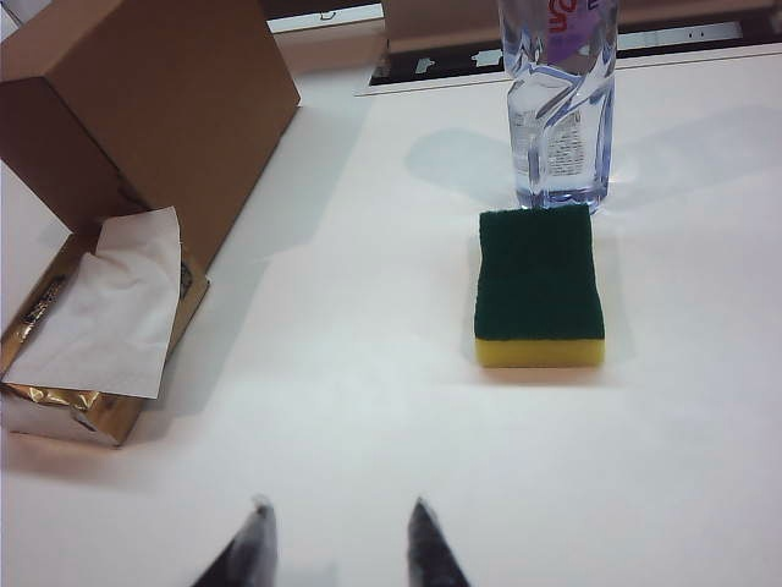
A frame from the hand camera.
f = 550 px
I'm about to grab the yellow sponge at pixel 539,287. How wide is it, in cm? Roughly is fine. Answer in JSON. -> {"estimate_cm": 7}
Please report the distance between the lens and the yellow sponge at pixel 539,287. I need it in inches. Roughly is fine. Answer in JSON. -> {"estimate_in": 13}
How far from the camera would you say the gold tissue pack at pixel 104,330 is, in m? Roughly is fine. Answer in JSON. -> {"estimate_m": 0.34}
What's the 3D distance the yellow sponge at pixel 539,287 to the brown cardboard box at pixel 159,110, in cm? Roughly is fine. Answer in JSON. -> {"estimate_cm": 28}
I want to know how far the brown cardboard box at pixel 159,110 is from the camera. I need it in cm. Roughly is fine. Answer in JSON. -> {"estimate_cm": 39}
